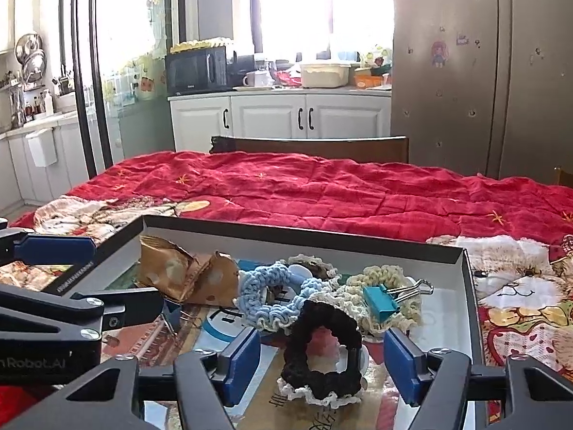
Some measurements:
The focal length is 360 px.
[request] Which direction, left or right in the image, do you nudge the teal binder clip to move it farther from the light blue scrunchie at (267,317)?
[reply] right
[request] If you need the shorter item, which of the microwave at (194,71) or the black scrunchie at (315,314) should you not choose?
[reply] the microwave
[request] If the teal binder clip and the light blue scrunchie at (267,317) were packed in a box in reverse order from how the photo shows them, which side would the light blue scrunchie at (267,317) be on, right or left?
[reply] right
[request] Is it a mistake to try to cover the microwave at (194,71) with a cloth cut exactly to the outline of the black scrunchie at (315,314)?
[reply] yes
[request] Does a leftward nudge carry the microwave at (194,71) away from the centre or toward the centre of the image?
[reply] away from the centre
